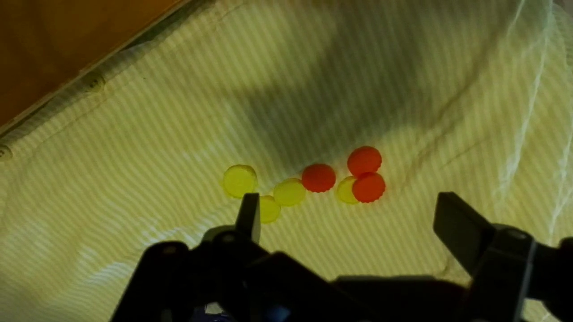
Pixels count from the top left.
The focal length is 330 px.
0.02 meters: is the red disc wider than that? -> yes
